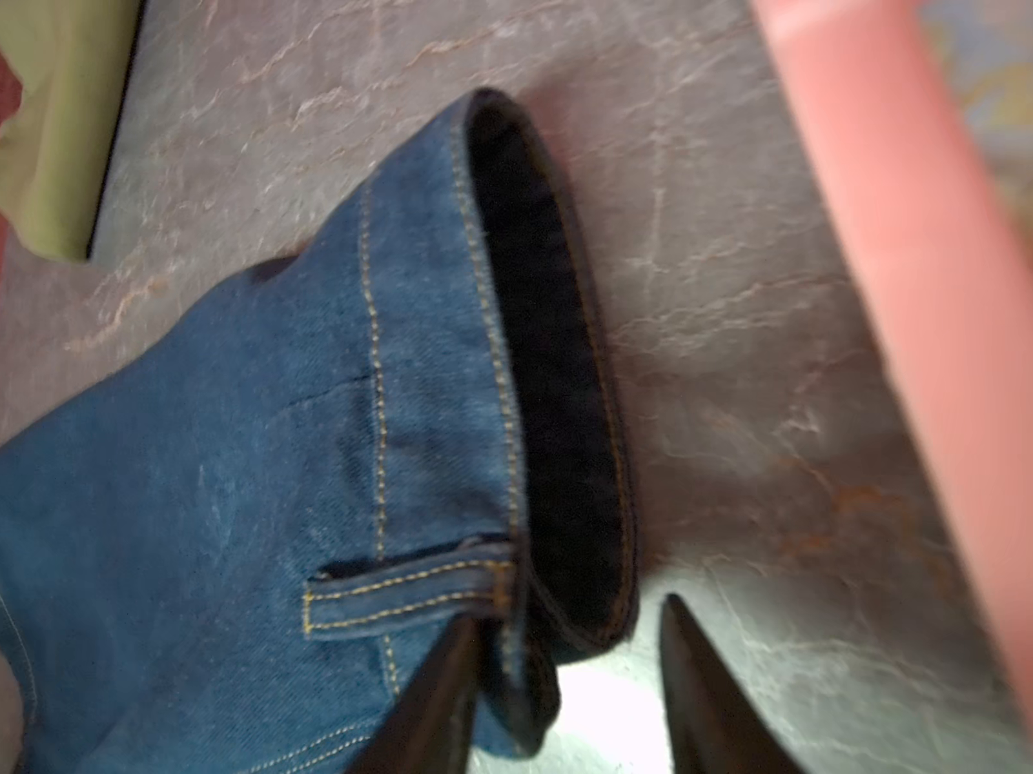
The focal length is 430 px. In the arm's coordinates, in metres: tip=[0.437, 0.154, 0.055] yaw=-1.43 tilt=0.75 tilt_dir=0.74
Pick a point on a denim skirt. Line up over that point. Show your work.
Denim skirt: at (253, 436)
Going straight down, the gripper lands at: (566, 626)
Gap right in the image ≈ -0.145 m
Gap up in the image ≈ 0.040 m
Image right, in the arm's axes = (cos(yaw), sin(yaw)) = (cos(-1.43), sin(-1.43)) = (0.140, -0.990)
Image up, in the arm's axes = (-sin(yaw), cos(yaw)) = (0.990, 0.140)
Move = gap right · image right + gap up · image up = -0.145 · (0.140, -0.990) + 0.040 · (0.990, 0.140) = (0.019, 0.149) m
New position = tip + move = (0.437, 0.154) + (0.019, 0.149) = (0.456, 0.303) m
Distance to move = √(0.019² + 0.149²) = 0.150 m
Lined up to begin with (within 0.02 m)? 0.150 ≥ 0.02, so no
